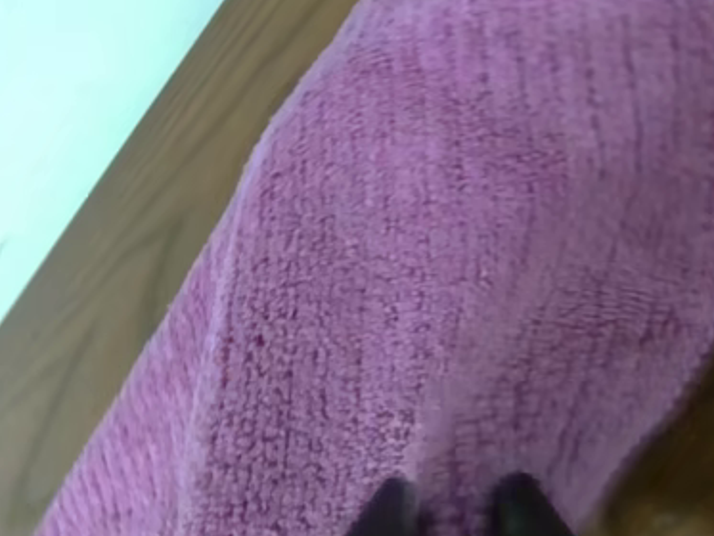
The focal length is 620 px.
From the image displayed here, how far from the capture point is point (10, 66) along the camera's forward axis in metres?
0.26

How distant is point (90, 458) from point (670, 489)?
20.4cm

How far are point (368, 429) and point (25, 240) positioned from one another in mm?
265

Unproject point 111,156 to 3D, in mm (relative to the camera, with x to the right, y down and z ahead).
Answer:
(-109, -50, 303)

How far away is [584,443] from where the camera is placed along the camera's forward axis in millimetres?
103

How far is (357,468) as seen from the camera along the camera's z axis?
134 mm

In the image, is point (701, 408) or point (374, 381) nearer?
point (701, 408)

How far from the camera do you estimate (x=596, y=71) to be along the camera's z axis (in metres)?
0.12

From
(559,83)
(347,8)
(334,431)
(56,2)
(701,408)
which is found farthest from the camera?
(56,2)

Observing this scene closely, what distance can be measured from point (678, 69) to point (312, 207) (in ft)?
0.28

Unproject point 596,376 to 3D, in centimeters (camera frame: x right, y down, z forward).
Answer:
(4.2, 1.9, 10.4)

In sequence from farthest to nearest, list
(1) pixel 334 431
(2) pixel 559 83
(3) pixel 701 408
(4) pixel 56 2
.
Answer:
(4) pixel 56 2
(1) pixel 334 431
(2) pixel 559 83
(3) pixel 701 408

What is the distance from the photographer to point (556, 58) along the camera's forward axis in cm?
12.1

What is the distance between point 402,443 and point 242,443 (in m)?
0.04

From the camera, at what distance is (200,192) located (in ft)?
0.77

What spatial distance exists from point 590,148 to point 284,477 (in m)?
0.10

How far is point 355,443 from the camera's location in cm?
13.6

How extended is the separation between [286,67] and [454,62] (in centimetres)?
8.8

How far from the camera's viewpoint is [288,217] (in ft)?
0.52

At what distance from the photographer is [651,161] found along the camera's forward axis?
0.11 metres

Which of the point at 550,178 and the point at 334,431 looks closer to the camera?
the point at 550,178

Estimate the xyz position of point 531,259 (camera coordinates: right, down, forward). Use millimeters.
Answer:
(33, -2, 115)
